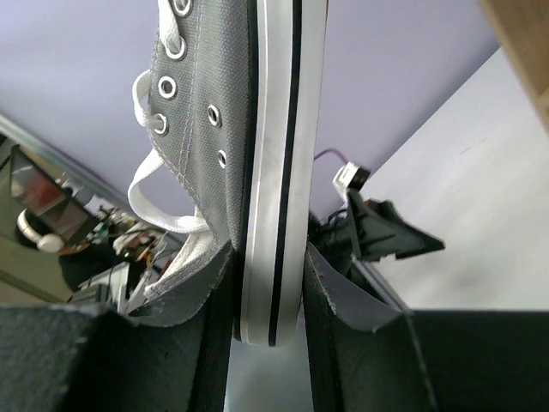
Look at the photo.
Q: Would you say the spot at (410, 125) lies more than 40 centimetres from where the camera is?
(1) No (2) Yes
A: 2
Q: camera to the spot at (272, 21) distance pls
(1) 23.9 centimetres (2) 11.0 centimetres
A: 2
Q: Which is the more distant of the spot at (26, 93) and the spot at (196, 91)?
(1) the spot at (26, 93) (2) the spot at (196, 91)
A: 1
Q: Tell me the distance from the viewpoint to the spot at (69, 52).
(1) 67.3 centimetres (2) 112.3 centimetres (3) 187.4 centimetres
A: 1
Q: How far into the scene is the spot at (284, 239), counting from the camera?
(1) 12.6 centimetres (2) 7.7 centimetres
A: 1
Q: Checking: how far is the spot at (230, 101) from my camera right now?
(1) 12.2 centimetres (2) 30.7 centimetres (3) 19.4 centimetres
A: 1
